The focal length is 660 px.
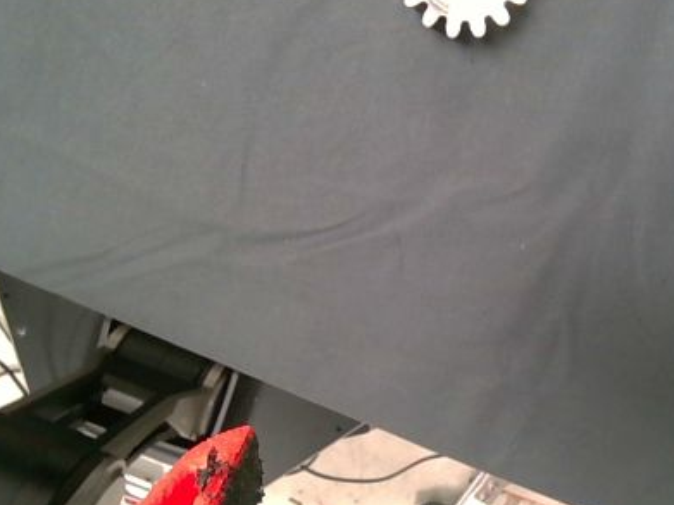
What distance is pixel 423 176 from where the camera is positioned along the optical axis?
0.29 meters

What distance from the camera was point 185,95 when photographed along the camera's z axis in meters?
0.30

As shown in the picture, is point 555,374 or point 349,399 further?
point 349,399

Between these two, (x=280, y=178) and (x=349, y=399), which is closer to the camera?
(x=280, y=178)

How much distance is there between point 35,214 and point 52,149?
34mm

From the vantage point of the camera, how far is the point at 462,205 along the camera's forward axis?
295 millimetres

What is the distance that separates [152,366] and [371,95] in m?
0.74

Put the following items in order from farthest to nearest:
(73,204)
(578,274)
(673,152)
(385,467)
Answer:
(385,467)
(73,204)
(578,274)
(673,152)

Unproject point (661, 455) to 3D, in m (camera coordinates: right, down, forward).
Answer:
(0.162, 0.102, 0.310)

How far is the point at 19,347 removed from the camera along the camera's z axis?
1.09 metres

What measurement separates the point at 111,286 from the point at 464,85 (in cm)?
19.5

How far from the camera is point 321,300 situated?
1.054ft

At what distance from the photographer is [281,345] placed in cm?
33.3

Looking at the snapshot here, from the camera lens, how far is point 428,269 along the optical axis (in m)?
0.31

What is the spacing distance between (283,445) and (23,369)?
423 millimetres

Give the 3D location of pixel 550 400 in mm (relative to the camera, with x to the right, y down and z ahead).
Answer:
(105, 73, 313)

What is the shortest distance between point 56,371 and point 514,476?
92.2 cm

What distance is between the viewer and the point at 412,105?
287 millimetres

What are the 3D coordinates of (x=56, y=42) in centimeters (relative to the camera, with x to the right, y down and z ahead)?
(-12.0, -9.1, 30.7)

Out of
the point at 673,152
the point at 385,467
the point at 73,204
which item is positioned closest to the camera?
the point at 673,152

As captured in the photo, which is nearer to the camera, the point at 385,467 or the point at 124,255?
the point at 124,255

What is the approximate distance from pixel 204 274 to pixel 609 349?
197 millimetres

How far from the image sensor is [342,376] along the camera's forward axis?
0.33 metres
